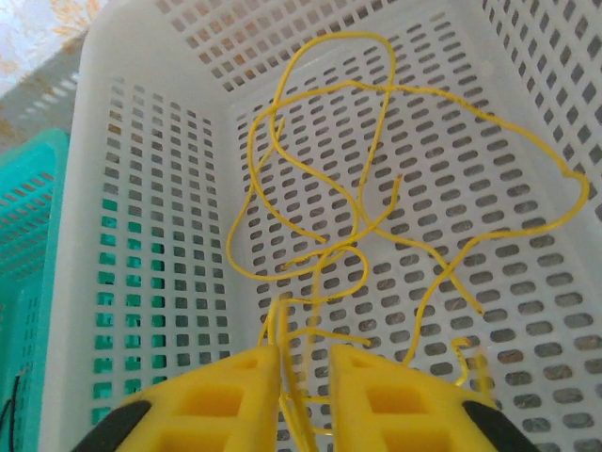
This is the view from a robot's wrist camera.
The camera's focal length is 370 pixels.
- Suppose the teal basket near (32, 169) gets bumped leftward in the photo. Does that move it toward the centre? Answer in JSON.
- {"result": "no"}
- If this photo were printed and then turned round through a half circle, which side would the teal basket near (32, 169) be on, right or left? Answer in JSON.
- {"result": "right"}
